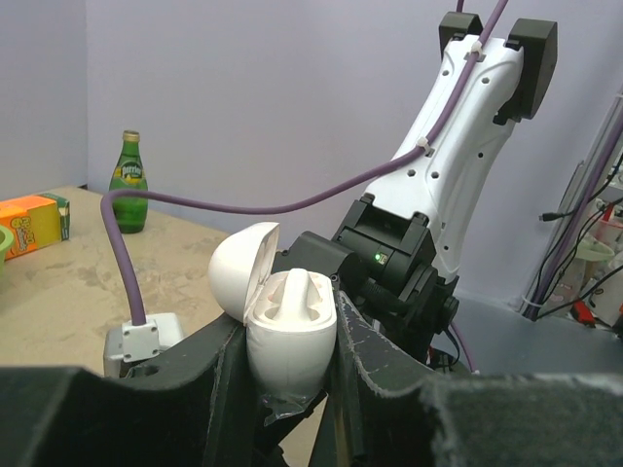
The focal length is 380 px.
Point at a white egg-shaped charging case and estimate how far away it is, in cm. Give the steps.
Pixel: (286, 308)
Opposite edges: (243, 230), (321, 385)
Apparent size = √((321 - 243)² + (385 - 230)²) = 174 px
Real size ≈ 5.0 cm
Depth = focal length × real size / apparent size = 380 × 5.0 / 174 = 10.9 cm
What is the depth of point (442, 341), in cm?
59.9
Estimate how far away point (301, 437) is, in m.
0.39
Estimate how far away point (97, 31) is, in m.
0.79
